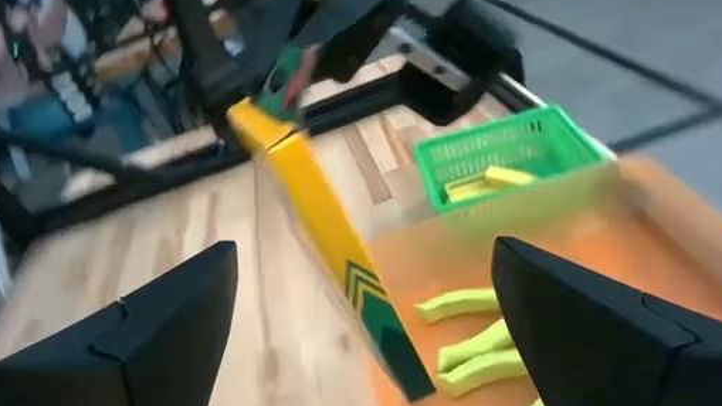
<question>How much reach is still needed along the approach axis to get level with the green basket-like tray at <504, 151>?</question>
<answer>Estimated 379 millimetres.</answer>
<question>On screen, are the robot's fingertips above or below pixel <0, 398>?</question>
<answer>In the image, the robot's fingertips are above pixel <0, 398>.</answer>
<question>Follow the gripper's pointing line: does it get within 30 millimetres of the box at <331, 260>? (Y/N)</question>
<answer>Y.</answer>
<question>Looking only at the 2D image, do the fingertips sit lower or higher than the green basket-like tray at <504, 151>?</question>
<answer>In the 2D image, the fingertips appear lower than the green basket-like tray at <504, 151>.</answer>
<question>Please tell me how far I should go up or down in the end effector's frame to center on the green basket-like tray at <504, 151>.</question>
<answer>The gripper should go 81 millimetres down.</answer>
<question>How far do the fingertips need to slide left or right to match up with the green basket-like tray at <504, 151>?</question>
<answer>About 171 millimetres right.</answer>
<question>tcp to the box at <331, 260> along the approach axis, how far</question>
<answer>18 millimetres from the fingertips.</answer>
